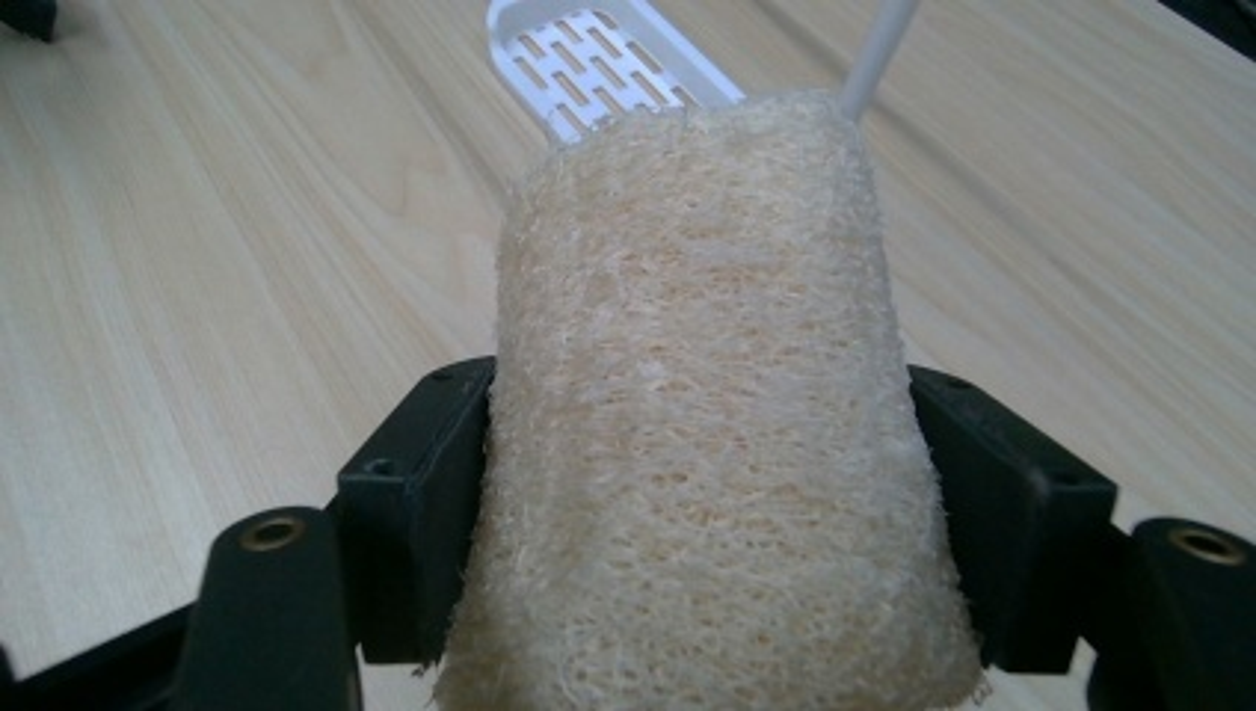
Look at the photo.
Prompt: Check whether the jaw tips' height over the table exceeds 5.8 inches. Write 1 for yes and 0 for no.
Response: 0

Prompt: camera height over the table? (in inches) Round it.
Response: It's 7 inches up.

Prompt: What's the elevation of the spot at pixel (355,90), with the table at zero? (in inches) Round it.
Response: It's 0 inches up.

